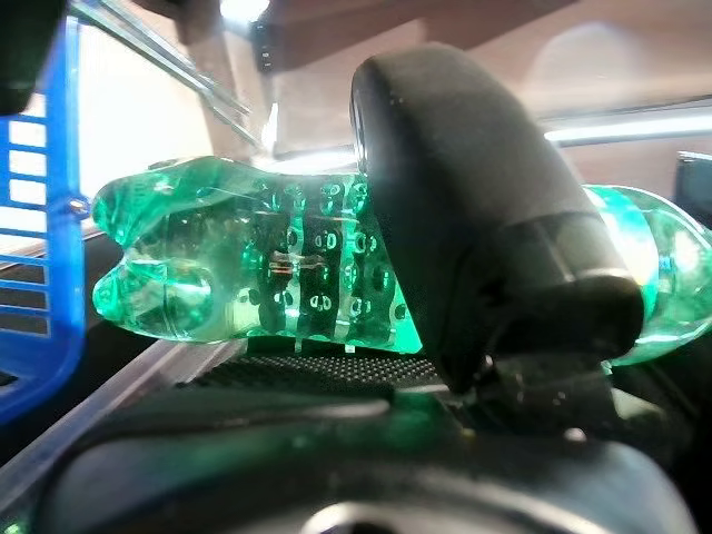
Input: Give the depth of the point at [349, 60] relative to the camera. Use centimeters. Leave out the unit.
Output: 107.9
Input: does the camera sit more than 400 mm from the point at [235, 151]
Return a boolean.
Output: true
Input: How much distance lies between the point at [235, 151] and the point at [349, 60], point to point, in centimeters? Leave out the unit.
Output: 47.1
